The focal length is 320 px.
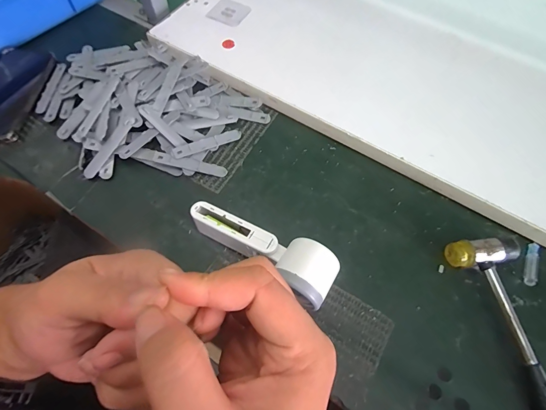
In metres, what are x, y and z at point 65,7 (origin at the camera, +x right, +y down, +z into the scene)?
(-0.339, -0.324, 0.529)

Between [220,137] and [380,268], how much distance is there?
0.258m

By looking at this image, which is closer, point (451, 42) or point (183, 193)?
point (183, 193)

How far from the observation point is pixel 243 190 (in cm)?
40.7

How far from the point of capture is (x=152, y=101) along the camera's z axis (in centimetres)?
43.0

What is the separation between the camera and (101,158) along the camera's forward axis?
16.04 inches

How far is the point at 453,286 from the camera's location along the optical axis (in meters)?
0.364

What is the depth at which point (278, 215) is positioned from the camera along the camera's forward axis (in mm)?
392

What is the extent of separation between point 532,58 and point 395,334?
463mm

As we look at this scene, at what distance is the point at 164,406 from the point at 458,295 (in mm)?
349

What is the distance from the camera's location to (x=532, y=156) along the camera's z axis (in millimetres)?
440

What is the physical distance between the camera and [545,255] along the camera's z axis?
38.3 cm

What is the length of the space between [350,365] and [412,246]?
0.508 ft

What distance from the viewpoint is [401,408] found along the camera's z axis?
0.309 meters

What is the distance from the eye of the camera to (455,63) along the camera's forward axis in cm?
50.1

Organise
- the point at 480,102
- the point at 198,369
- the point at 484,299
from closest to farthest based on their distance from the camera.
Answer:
the point at 198,369
the point at 484,299
the point at 480,102

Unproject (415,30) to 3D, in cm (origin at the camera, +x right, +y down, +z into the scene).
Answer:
(23.0, -28.0, 52.0)

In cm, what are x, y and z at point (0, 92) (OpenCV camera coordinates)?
(-44.4, -18.4, 52.7)

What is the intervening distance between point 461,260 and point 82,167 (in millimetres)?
468

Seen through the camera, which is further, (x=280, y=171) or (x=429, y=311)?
(x=280, y=171)

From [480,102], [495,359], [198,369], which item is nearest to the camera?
[198,369]

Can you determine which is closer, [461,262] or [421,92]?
[461,262]

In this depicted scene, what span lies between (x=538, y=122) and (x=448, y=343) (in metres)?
0.337
